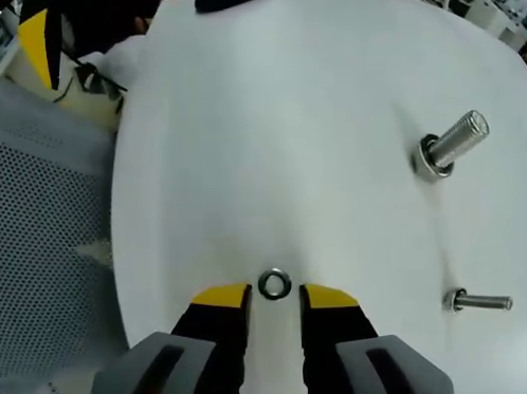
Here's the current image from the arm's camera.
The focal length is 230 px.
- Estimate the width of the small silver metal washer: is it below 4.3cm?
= yep
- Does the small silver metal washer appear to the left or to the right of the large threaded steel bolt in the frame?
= left
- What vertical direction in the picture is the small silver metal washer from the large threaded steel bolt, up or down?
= down
